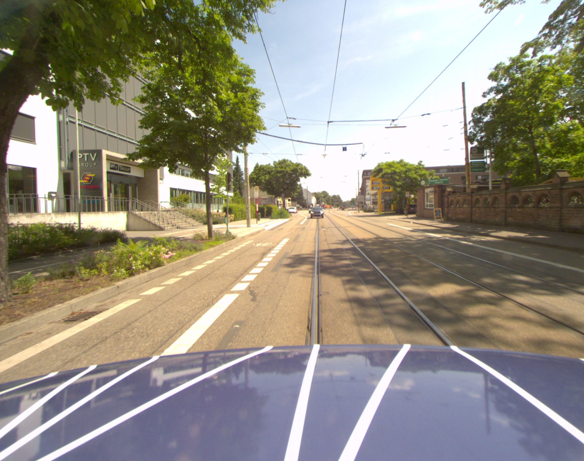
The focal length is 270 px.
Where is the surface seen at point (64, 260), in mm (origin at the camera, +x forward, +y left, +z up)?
(9825, 7493, -963)

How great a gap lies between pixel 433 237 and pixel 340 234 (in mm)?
4905

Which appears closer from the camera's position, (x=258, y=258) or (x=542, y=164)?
(x=258, y=258)

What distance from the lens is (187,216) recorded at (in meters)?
25.1

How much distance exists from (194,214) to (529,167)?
84.6 feet

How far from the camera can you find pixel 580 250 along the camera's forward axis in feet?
26.3

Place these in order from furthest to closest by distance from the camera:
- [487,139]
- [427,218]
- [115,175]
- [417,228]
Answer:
1. [427,218]
2. [115,175]
3. [417,228]
4. [487,139]

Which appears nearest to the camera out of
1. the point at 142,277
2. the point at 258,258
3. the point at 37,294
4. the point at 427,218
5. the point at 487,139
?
the point at 37,294

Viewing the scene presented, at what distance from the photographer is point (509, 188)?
46.6 ft

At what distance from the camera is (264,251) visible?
10856 mm

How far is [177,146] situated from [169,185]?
2269 centimetres

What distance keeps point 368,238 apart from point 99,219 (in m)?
15.5

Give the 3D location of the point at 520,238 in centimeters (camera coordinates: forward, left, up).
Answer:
(1105, -1026, -36)

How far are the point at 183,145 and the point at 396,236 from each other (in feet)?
36.4

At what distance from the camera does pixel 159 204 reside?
83.2 ft

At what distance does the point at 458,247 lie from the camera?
31.7 ft

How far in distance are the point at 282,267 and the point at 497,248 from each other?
8.19 m

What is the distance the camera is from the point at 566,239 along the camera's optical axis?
990 centimetres

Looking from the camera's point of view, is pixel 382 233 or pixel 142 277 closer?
pixel 142 277

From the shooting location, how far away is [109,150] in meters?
22.2

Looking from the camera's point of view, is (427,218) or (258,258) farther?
(427,218)

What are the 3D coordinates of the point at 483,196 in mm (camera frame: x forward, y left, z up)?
(16466, -12789, 2258)

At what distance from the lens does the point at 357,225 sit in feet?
69.5
